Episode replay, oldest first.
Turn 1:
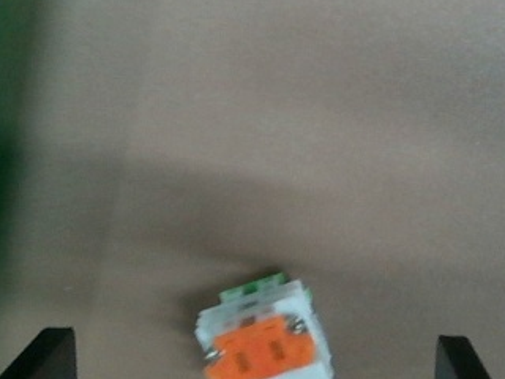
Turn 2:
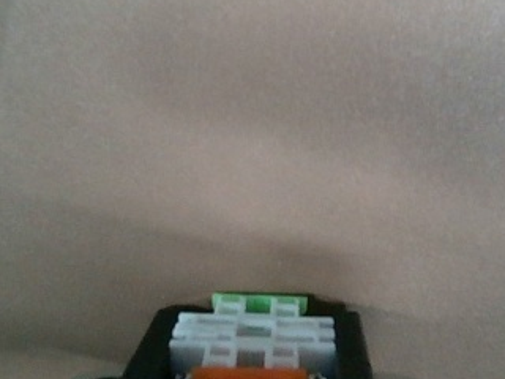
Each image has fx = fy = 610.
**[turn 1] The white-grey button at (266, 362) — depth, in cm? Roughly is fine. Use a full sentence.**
The distance from the camera to the white-grey button at (266, 362) comes out to 20 cm.

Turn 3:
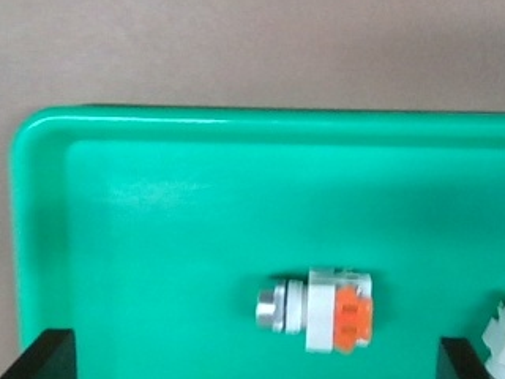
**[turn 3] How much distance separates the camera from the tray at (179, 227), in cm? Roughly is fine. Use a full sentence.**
Relative to the camera, the tray at (179, 227) sits at a depth of 36 cm.

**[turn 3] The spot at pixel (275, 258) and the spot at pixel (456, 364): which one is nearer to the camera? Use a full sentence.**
Between the spot at pixel (456, 364) and the spot at pixel (275, 258), the nearer to the camera turns out to be the spot at pixel (456, 364).

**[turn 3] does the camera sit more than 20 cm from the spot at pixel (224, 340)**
Yes.

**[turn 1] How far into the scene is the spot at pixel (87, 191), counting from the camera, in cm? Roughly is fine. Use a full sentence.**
The spot at pixel (87, 191) has a depth from the camera of 21 cm.

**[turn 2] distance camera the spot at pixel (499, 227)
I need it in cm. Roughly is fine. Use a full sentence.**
Judging by eye, the spot at pixel (499, 227) is 15 cm from the camera.

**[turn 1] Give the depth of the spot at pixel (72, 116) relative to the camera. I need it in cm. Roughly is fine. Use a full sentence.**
The spot at pixel (72, 116) sits 20 cm from the camera.

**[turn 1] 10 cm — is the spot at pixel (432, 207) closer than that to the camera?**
No.

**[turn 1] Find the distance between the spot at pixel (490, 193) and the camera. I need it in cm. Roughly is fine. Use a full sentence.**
The camera sees the spot at pixel (490, 193) at a depth of 20 cm.

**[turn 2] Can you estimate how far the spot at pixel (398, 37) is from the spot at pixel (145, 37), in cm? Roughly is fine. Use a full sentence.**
Going straight from the spot at pixel (145, 37) to the spot at pixel (398, 37) covers 5 cm.

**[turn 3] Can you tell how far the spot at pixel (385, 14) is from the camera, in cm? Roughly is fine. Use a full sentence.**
In camera coordinates, the spot at pixel (385, 14) has a depth of 32 cm.

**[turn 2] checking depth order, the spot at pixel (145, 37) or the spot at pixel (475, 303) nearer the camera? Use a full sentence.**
From the camera's viewpoint, the closer of the spot at pixel (145, 37) and the spot at pixel (475, 303) is the spot at pixel (145, 37).

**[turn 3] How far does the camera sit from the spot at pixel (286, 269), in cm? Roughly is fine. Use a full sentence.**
From the lens, the spot at pixel (286, 269) is about 36 cm away.

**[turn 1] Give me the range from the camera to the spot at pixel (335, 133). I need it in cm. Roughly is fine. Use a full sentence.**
The image puts the spot at pixel (335, 133) at a depth of 20 cm.

